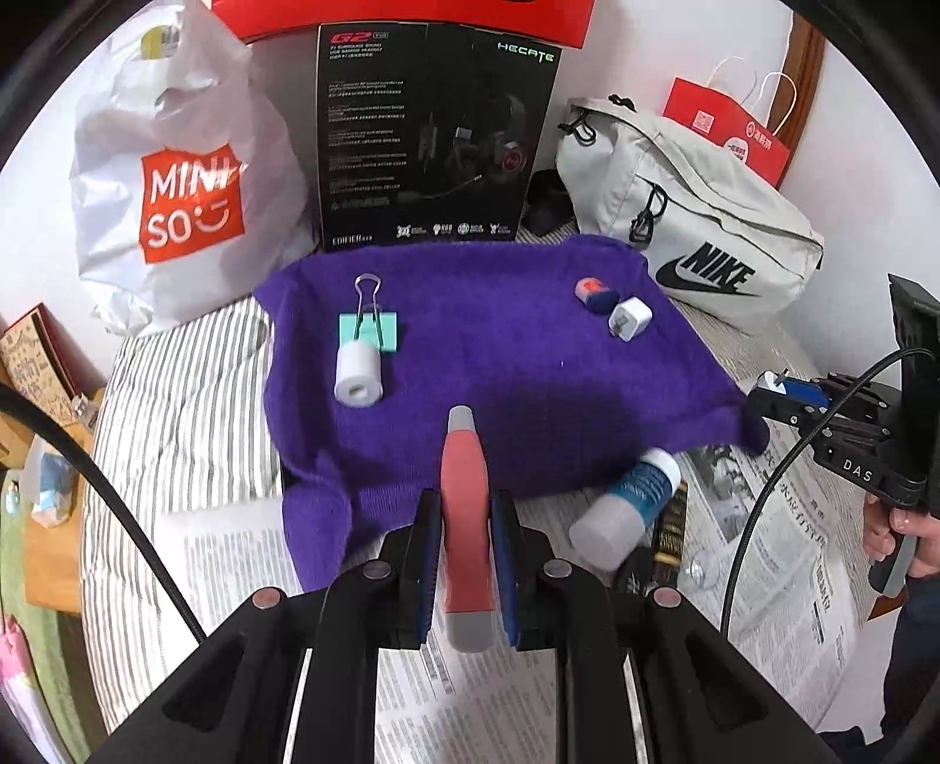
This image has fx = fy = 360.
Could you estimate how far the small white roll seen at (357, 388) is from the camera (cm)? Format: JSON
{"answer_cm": 21.1}
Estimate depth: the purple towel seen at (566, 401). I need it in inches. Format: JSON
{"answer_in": 9.7}
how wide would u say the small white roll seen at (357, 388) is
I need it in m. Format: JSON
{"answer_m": 0.027}
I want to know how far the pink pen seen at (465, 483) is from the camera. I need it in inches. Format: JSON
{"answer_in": 4.7}
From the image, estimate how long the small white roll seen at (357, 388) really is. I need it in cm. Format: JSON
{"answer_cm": 4.2}
